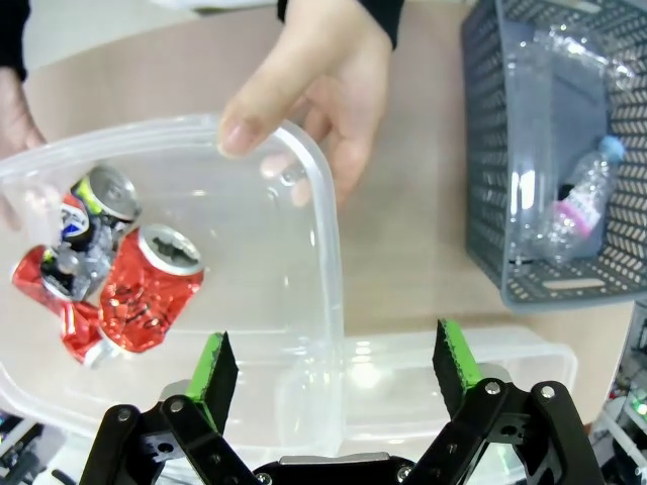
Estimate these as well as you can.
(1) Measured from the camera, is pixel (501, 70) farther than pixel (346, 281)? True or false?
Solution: false
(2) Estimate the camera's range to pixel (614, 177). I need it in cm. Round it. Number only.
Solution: 32
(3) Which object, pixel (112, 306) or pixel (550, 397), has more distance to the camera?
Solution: pixel (112, 306)
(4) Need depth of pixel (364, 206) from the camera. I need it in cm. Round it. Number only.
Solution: 39
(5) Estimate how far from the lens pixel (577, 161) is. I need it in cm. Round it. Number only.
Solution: 36
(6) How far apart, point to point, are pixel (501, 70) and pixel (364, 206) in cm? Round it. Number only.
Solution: 20
